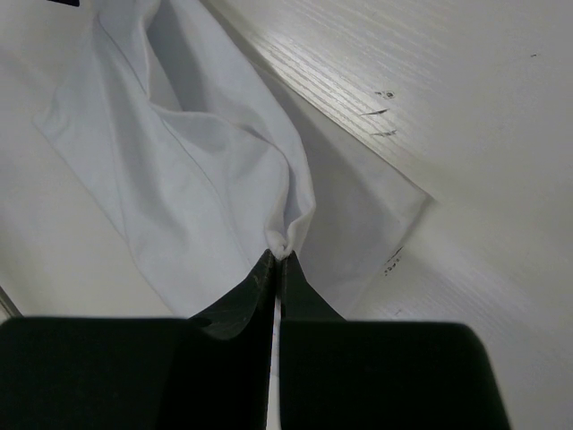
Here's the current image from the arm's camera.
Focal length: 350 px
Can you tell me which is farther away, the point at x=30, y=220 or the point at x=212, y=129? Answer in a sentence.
As for the point at x=30, y=220 and the point at x=212, y=129, the farther away is the point at x=30, y=220.

